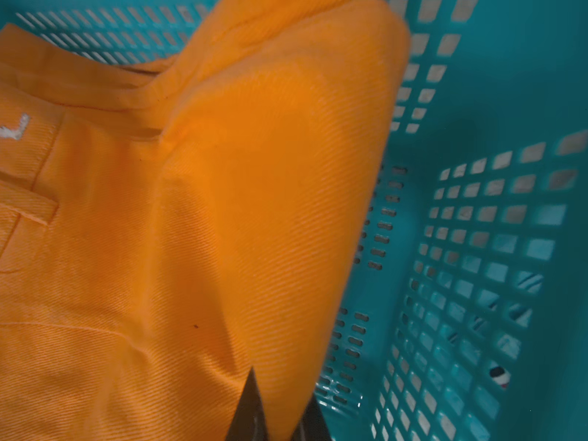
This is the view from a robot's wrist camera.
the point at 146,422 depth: 4.2 inches
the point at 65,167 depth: 5.9 inches
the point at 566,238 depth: 3.2 inches
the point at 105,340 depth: 5.1 inches
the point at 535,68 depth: 3.3 inches
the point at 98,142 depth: 6.3 inches
